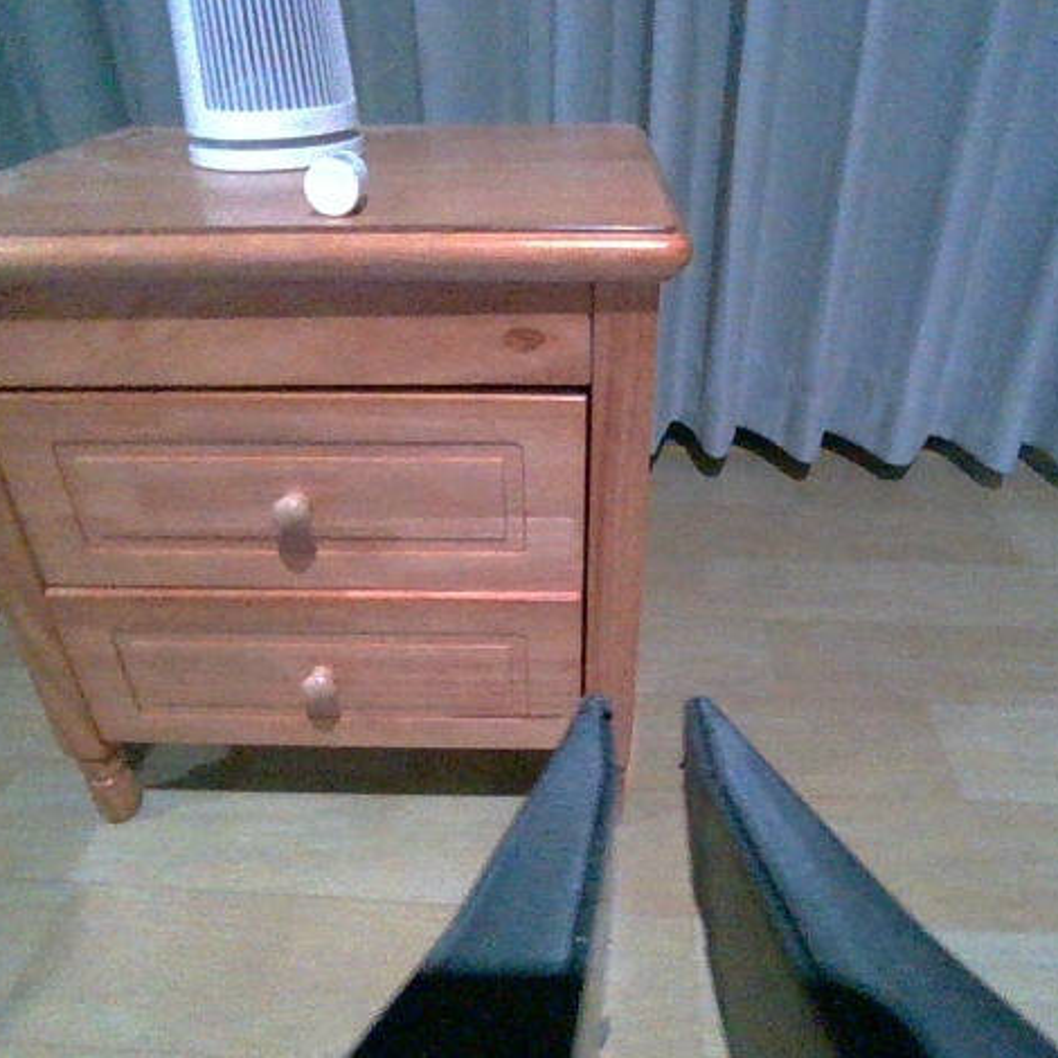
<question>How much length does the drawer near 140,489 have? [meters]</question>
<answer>0.382</answer>
